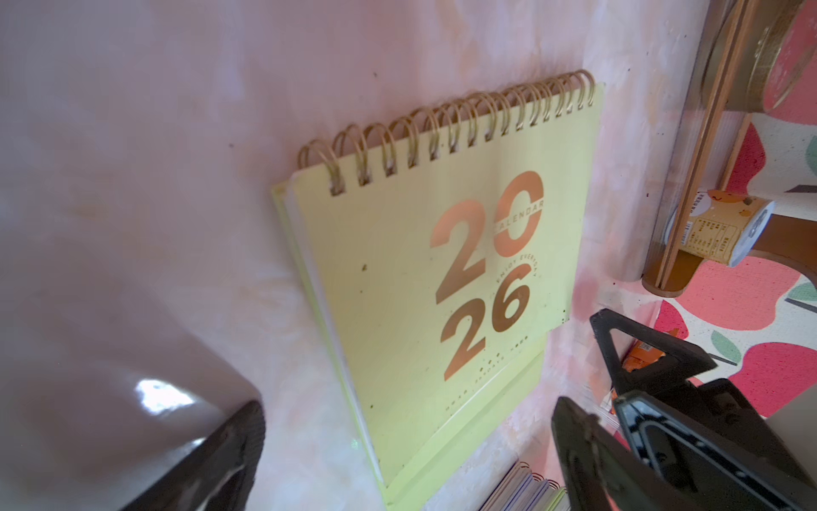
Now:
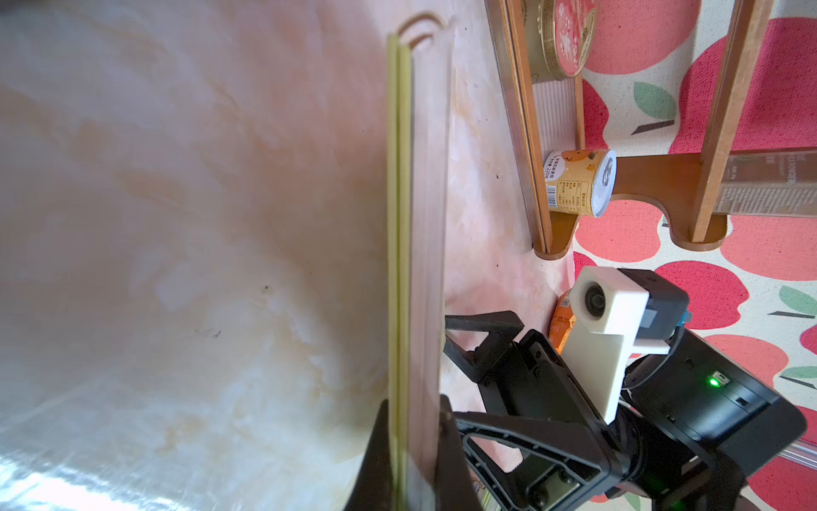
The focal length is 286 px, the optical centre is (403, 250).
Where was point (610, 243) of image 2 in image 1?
[709, 301]
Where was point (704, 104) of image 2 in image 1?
out of view
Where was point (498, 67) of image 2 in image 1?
[691, 84]
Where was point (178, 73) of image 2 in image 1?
[531, 18]
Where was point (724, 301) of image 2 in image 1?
out of view
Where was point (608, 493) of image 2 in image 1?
out of view
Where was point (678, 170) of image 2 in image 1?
out of view
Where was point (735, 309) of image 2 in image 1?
out of view
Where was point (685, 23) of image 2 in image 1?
out of view
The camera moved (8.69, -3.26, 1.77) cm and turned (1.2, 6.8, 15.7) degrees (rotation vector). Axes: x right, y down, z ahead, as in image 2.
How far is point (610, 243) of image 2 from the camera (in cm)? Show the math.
Same point in image 1: (709, 301)
Lens distortion: small
Corrected for the turn = (709, 301) rotated by (-1.2, -6.8, -15.7) degrees = (647, 230)
Disparity in x = 647 - 610 = 37 px
Pixels from centre = 647 - 403 = 244 px
Depth = (focal length * move right - pixels from centre * move ahead) / disparity = (286 * 8.69 - 244 * 1.77) / 37 = (2485.34 - 431.88) / 37 = 2053.46 / 37 = 55.5 cm
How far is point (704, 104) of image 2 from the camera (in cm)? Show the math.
Same point in image 1: out of view, so can't triangulate
Depth ~ 35.9 cm
